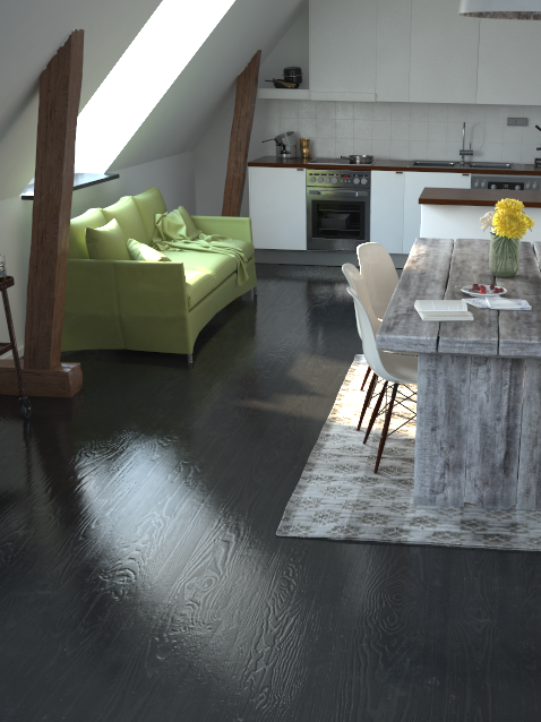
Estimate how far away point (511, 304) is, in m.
4.249
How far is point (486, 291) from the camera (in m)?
4.437
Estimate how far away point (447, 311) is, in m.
4.057
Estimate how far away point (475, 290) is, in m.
4.433
